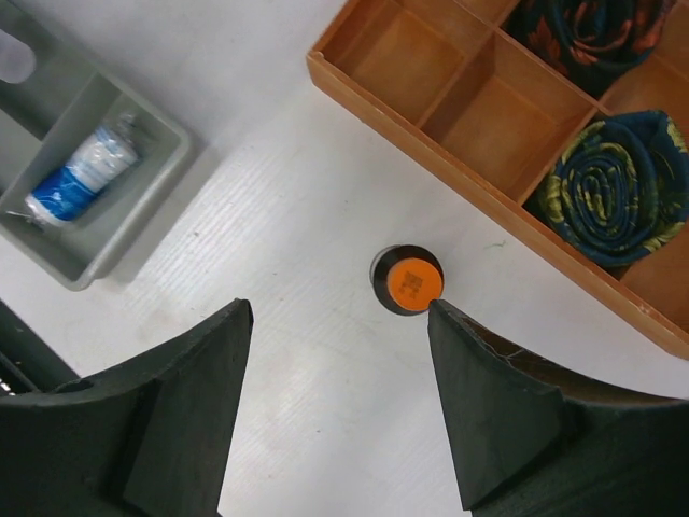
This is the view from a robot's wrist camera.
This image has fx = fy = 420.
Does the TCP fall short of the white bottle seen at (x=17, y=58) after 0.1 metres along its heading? Yes.
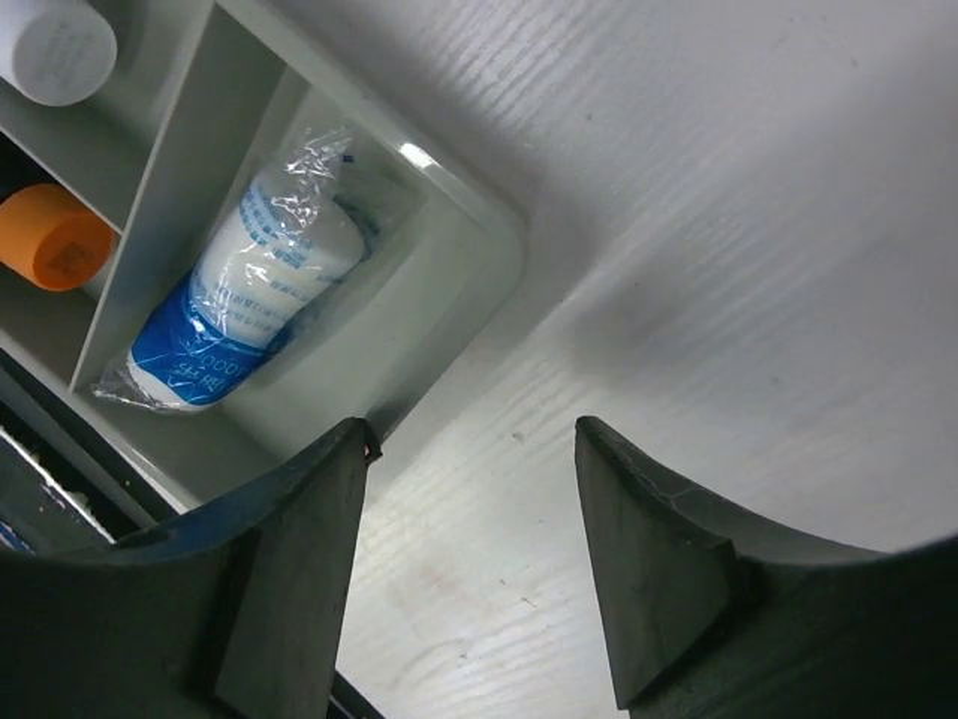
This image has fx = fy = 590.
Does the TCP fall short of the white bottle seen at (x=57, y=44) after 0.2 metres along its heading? No.
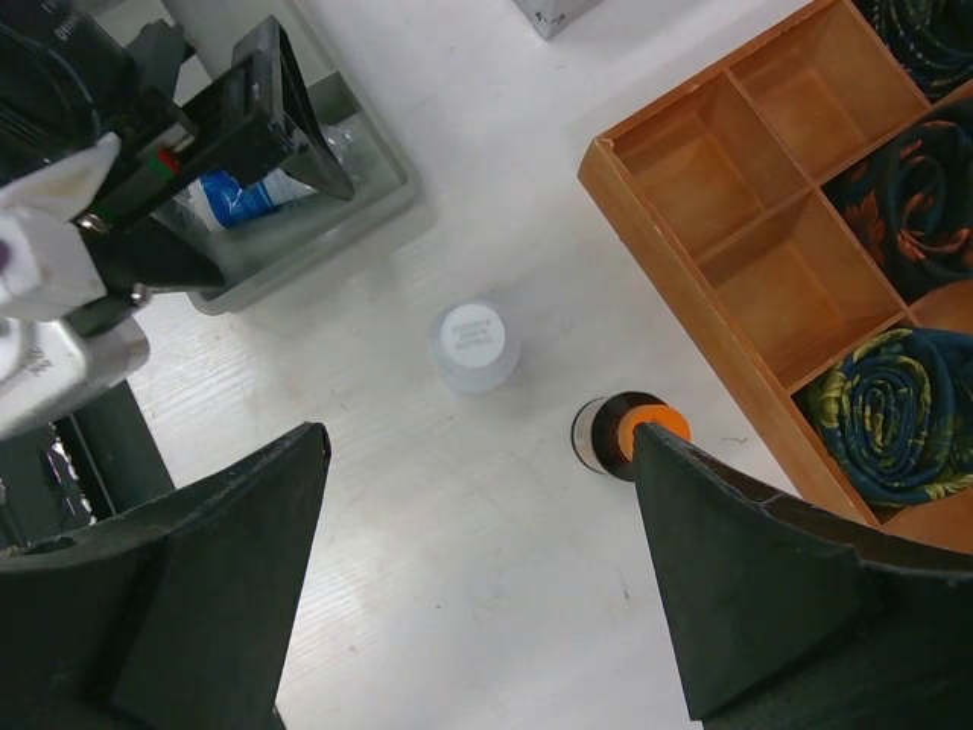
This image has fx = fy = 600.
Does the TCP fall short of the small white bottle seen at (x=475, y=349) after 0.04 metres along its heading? Yes.
